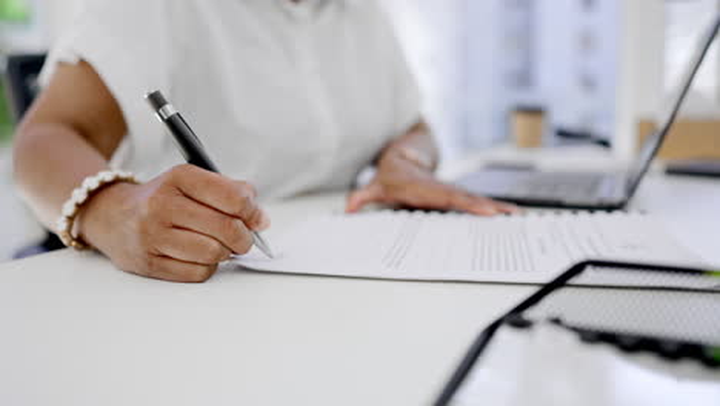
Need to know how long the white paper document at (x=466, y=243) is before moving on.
Roughly 29.5 centimeters
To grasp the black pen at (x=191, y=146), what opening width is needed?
Roughly 1.3 centimeters
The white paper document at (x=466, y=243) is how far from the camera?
Roughly 59.0 centimeters
